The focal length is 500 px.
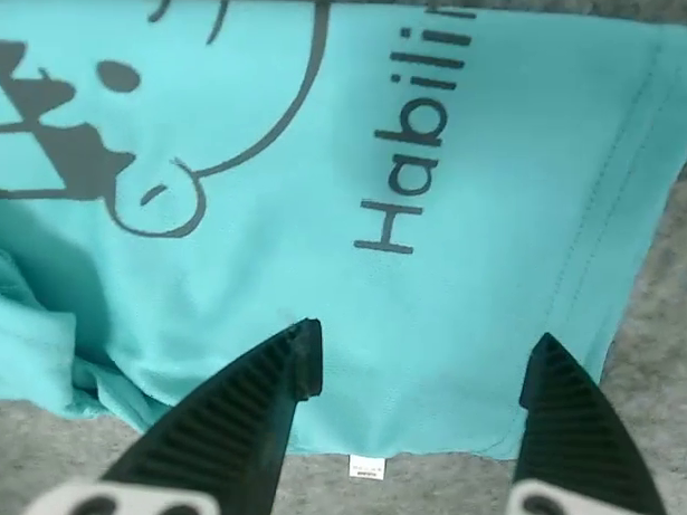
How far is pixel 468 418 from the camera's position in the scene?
0.195m

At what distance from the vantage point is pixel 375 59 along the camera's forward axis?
0.133 metres

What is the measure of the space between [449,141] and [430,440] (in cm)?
12.2

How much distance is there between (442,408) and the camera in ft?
0.632

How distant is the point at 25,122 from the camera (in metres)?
0.146

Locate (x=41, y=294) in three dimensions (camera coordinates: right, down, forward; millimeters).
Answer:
(-102, 12, 174)

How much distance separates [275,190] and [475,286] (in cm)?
7.2

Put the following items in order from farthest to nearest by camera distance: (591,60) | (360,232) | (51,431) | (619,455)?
(51,431) > (360,232) > (591,60) > (619,455)

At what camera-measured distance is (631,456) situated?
3.15 inches

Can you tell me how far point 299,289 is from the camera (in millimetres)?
169

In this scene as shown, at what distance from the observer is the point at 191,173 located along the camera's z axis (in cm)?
15.1

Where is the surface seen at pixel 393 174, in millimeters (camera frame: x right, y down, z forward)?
(15, -24, 148)

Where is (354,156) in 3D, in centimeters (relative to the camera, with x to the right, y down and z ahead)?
(0.3, -2.9, 14.6)

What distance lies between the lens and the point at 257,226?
158 mm

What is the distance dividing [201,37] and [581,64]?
100 mm

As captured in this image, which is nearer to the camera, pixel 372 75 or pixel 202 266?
pixel 372 75

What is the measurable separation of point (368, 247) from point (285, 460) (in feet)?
0.348

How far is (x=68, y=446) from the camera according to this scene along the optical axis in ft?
0.695

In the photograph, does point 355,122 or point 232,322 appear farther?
point 232,322

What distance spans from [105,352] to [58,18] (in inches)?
4.33

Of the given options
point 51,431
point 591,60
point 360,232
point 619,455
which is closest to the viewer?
point 619,455

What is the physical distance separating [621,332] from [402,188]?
94 millimetres
